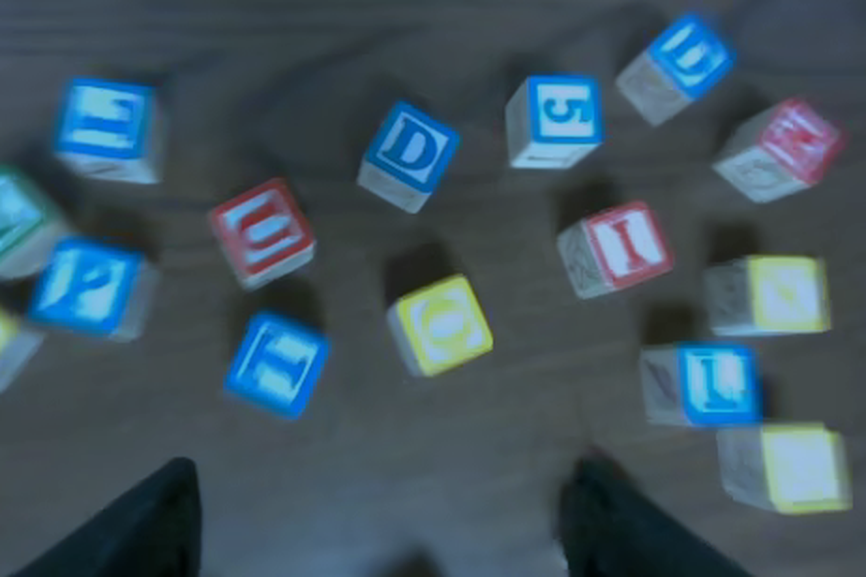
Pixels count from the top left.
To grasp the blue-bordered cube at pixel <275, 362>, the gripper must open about 3 centimetres.
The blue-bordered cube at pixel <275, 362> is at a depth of 22 centimetres.
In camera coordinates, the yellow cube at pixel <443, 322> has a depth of 23 centimetres.
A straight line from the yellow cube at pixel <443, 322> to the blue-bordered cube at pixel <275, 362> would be 6 centimetres long.
